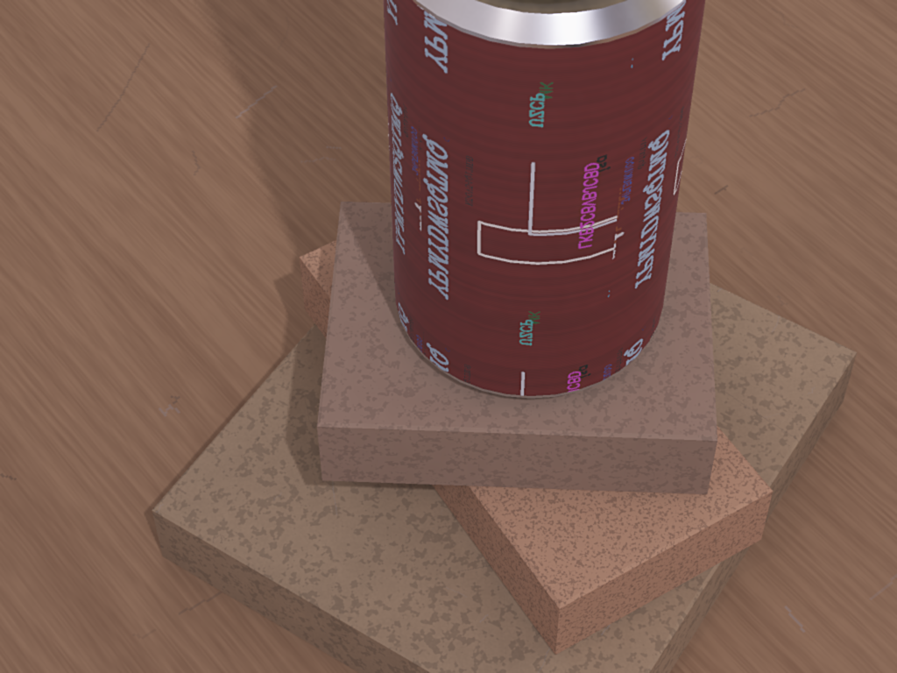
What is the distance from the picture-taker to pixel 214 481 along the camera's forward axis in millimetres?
501

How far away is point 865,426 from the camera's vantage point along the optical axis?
0.541 meters

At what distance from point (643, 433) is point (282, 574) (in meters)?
0.101

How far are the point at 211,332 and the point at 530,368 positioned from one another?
14.9 cm

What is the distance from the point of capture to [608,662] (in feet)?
1.537

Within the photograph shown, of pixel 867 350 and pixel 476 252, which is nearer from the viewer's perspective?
pixel 476 252

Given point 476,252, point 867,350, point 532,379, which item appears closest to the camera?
point 476,252

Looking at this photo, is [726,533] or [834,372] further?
[834,372]

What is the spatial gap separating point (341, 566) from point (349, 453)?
3.9 cm

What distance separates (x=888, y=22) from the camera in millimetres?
641

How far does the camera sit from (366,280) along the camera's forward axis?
0.479 meters

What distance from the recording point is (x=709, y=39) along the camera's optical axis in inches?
25.06

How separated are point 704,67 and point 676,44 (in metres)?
0.256

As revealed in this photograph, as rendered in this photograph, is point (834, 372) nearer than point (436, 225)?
No

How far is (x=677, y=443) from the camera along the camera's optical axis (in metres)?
0.452

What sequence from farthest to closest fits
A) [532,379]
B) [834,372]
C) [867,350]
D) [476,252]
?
[867,350]
[834,372]
[532,379]
[476,252]

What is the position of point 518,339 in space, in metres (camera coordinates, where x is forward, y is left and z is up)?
(0.434, -0.016, -0.001)

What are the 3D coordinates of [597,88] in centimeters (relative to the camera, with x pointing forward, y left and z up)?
(37.2, -2.9, 4.8)

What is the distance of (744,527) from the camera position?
47.7 cm

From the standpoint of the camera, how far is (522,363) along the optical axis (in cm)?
44.1

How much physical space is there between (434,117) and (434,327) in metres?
0.070

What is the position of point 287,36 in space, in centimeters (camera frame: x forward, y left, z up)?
(63.8, 5.4, 10.0)

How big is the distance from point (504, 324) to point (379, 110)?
20.2 centimetres
